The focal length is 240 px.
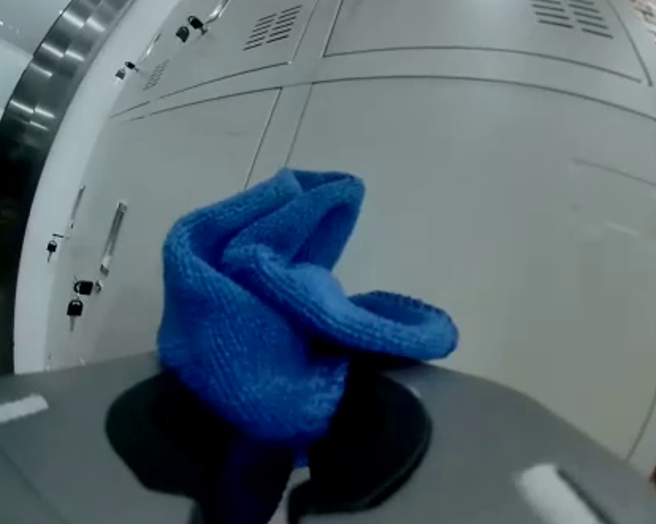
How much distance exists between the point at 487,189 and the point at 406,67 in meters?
0.099

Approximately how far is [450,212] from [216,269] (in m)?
0.114

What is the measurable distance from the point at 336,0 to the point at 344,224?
25.1 centimetres

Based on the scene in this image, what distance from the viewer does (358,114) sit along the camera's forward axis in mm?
142

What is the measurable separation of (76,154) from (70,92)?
16.6 cm

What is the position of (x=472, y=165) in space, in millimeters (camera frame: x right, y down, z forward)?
(80, -48, 116)

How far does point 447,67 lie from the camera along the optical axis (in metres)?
0.122

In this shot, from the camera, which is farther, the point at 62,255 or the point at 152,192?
the point at 62,255

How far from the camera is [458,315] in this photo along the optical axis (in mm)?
115

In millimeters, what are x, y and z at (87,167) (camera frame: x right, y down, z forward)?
(-571, -206, 364)

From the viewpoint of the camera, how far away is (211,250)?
0.071 meters

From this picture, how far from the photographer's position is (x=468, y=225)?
4.58 inches

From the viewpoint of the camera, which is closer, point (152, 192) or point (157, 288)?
point (157, 288)

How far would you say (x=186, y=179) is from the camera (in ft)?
0.650

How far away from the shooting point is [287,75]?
16.7 cm

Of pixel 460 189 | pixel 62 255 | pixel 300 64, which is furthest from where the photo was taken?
pixel 62 255

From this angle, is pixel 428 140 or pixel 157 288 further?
pixel 157 288

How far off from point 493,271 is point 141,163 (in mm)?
379

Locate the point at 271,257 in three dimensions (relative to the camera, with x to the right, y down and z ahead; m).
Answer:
(-0.017, -0.001, 0.072)

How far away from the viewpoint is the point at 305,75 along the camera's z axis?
16.0 centimetres

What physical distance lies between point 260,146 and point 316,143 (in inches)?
1.95

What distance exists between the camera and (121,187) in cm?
26.0

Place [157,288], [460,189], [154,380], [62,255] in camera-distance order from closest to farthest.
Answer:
1. [154,380]
2. [460,189]
3. [157,288]
4. [62,255]
